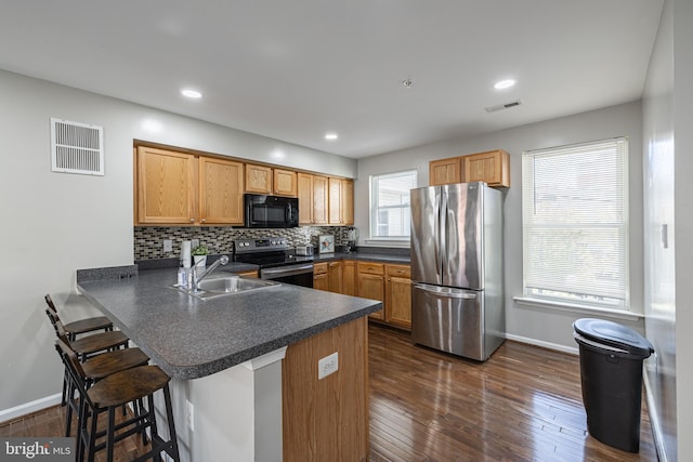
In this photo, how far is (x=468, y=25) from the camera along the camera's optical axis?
5.89 feet

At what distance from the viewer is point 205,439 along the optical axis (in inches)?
57.8

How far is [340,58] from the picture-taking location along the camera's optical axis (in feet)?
7.06

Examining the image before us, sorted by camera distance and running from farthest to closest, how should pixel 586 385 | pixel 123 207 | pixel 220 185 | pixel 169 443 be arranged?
1. pixel 220 185
2. pixel 123 207
3. pixel 586 385
4. pixel 169 443

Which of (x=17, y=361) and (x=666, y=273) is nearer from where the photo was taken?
(x=666, y=273)

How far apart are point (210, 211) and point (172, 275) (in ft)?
2.71

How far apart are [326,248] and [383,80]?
10.1 feet

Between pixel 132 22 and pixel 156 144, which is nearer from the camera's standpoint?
pixel 132 22

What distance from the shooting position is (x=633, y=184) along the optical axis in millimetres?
2930

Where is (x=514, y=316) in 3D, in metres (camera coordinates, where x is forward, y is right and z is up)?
(3.66, 1.97, -1.00)

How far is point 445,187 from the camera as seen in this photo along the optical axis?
11.0 ft

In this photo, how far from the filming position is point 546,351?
3.36m

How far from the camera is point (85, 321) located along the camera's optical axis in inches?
92.0

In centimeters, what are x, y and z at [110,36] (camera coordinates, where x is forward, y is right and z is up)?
(187, -141, 117)

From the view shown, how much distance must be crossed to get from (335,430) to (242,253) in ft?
9.53

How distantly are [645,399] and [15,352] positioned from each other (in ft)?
15.7

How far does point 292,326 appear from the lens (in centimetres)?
138

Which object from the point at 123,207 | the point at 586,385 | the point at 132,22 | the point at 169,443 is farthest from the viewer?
the point at 123,207

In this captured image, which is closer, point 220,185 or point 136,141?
point 136,141

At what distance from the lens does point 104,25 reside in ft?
5.82

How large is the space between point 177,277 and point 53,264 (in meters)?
0.86

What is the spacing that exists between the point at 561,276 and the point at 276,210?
341 centimetres

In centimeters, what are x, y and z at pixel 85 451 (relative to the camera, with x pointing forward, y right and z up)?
(158, -132, -112)
